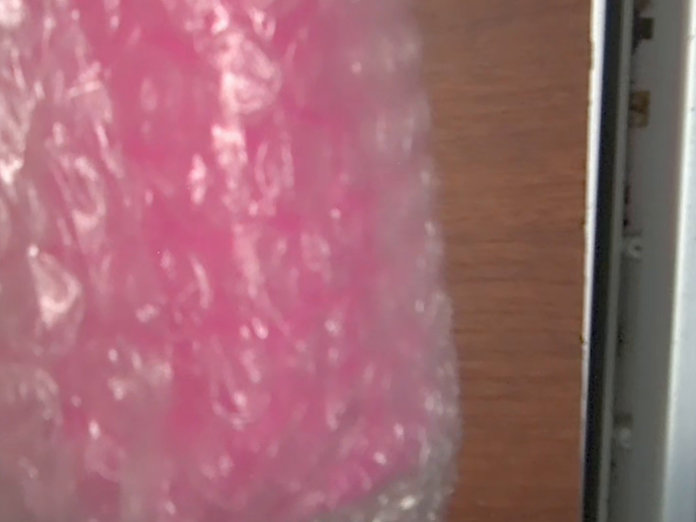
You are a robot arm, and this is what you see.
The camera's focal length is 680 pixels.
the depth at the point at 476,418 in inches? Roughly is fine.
The point at 476,418 appears at a camera distance of 7 inches.
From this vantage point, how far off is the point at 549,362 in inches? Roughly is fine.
The range from the camera to the point at 549,362 is 8 inches.
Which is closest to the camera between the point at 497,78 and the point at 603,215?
Of the point at 497,78 and the point at 603,215, the one in front from the camera's view is the point at 497,78.
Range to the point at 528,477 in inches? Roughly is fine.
The range from the camera to the point at 528,477 is 8 inches.
